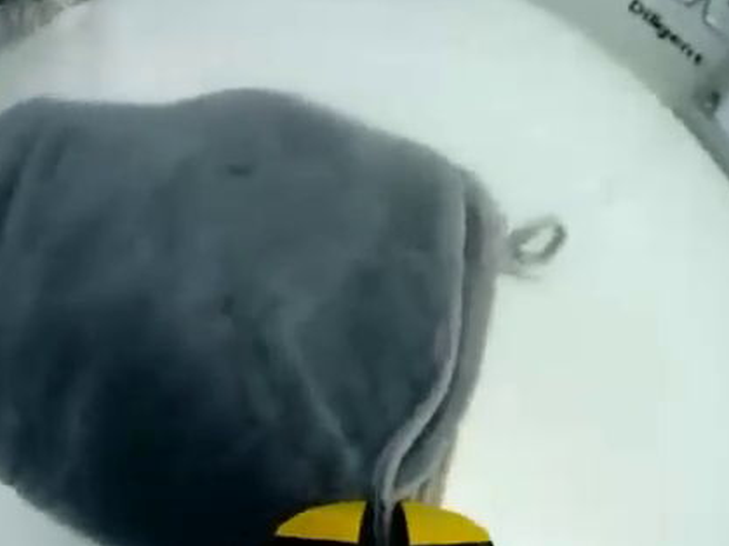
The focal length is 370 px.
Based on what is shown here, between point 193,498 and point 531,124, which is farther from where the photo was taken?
point 531,124

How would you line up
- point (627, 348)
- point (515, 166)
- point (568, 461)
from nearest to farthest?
point (568, 461)
point (627, 348)
point (515, 166)

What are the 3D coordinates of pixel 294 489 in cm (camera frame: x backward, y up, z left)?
(-10.3, -6.9, 2.3)

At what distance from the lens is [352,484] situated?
0.105 m

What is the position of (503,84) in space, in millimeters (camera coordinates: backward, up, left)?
(-296, 181, -125)

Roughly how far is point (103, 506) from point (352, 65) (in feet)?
0.991

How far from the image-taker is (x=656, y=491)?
0.132 meters

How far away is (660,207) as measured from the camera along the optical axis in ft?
0.890

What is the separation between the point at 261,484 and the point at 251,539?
0.066ft

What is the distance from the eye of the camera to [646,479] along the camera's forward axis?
0.135 m

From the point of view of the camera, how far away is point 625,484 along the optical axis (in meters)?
0.132

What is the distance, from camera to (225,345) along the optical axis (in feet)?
0.388

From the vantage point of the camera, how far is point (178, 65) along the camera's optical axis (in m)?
0.225

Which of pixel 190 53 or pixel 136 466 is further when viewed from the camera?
pixel 190 53

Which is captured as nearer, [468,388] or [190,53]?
[468,388]

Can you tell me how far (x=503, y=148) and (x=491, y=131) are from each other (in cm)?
1.8

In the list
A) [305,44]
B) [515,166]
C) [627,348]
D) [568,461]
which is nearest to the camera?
[568,461]

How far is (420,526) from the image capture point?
0.078 meters

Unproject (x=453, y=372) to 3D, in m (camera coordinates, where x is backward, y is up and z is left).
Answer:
(-0.139, -0.039, -0.035)

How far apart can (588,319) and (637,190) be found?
7.55 inches

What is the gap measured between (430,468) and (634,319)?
167 millimetres

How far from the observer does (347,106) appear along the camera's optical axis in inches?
8.68

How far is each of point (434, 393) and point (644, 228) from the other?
0.249 metres
